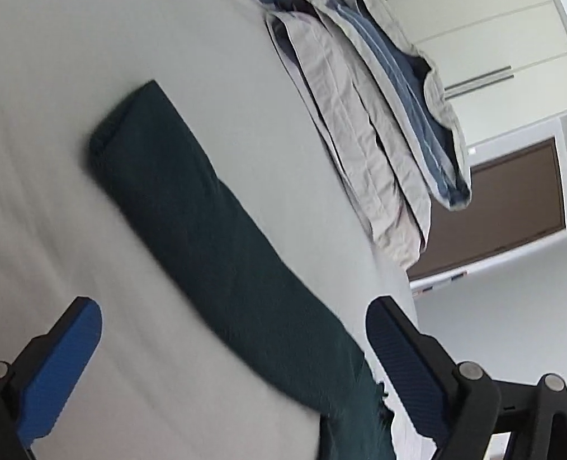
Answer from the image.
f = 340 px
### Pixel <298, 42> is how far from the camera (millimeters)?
Close to 617 mm.

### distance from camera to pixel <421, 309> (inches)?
I'd estimate 106.9 in.

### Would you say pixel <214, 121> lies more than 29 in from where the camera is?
No.

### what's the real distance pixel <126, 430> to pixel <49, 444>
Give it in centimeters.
About 4.5 cm.

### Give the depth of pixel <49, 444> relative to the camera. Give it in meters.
It's roughly 0.097 m from the lens.

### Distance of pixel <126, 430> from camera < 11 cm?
No.

